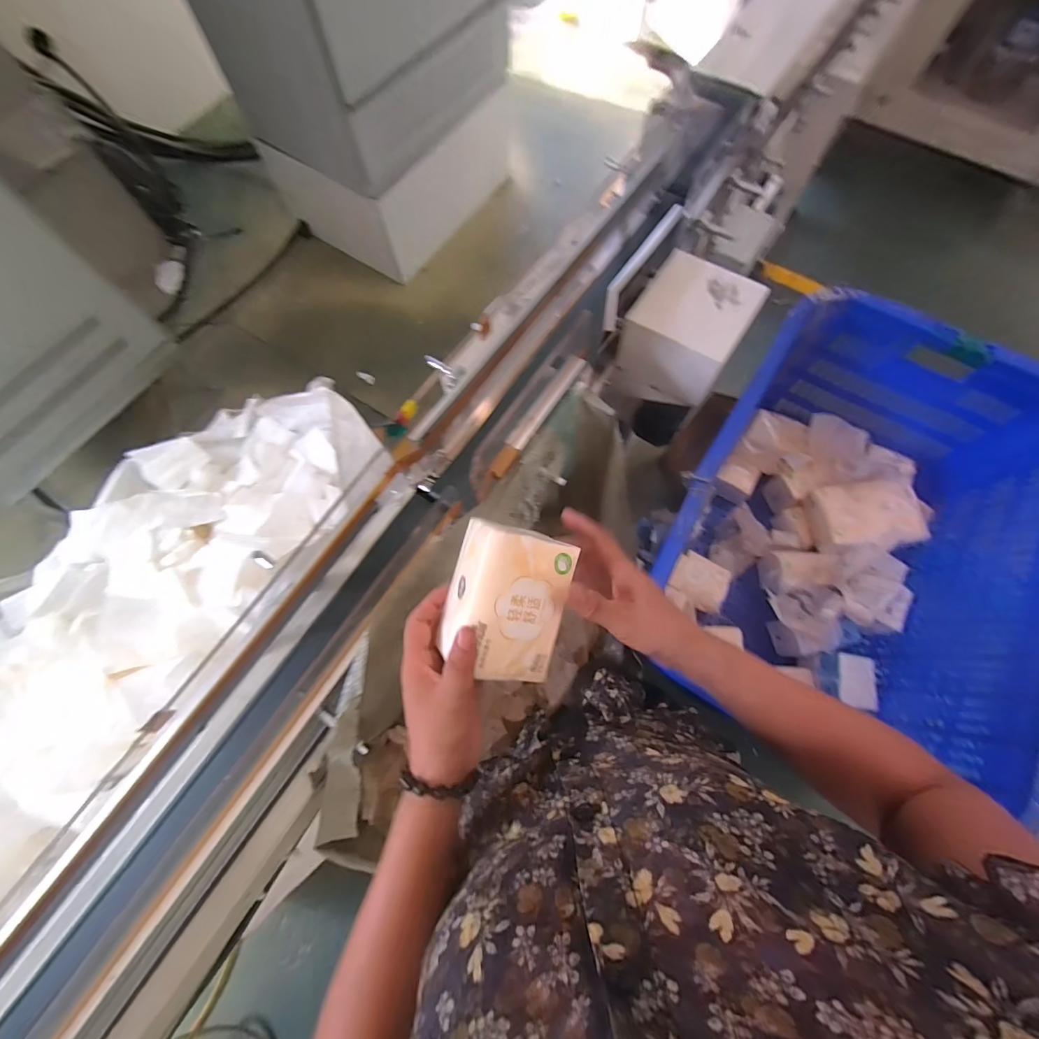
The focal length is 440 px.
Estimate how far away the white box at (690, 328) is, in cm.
71.0
